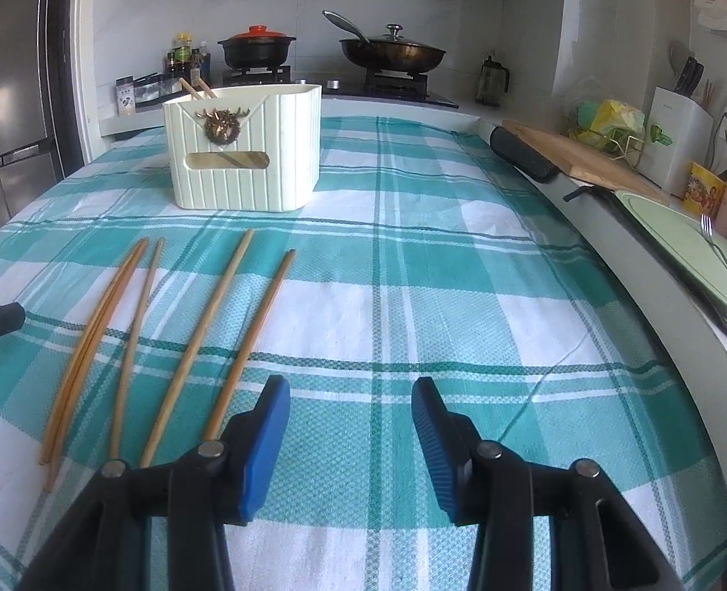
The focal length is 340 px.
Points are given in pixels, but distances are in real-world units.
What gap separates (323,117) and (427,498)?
0.769 metres

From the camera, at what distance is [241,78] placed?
2.756 ft

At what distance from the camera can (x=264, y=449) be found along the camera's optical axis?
8.1 cm

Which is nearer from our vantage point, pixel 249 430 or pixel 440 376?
pixel 249 430

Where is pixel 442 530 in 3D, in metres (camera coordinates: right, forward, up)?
(0.037, 0.125, -0.106)

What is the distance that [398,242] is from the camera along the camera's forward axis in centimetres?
31.3

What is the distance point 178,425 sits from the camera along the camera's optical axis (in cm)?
15.2

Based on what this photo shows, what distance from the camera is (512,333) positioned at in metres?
0.229

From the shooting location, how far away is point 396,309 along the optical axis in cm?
24.0

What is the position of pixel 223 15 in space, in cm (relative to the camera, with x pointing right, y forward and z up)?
(-53.4, 91.5, 110.1)

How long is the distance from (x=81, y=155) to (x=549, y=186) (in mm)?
1107

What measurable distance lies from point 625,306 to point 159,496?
365 mm

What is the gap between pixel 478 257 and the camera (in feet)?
0.996

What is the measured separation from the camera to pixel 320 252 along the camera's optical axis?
0.955 ft

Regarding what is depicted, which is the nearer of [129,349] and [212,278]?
[129,349]

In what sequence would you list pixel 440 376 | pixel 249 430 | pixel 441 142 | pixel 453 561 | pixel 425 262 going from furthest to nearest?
pixel 441 142 → pixel 425 262 → pixel 440 376 → pixel 453 561 → pixel 249 430

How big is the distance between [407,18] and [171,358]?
1355 mm

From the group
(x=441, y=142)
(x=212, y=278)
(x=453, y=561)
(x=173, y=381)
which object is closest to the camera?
(x=453, y=561)

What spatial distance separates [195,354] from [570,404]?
0.238 meters

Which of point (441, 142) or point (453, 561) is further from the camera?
point (441, 142)

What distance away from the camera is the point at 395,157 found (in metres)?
0.520

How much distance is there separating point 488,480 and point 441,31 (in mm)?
1412

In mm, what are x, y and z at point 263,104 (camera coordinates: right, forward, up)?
(-91, 270, 176)
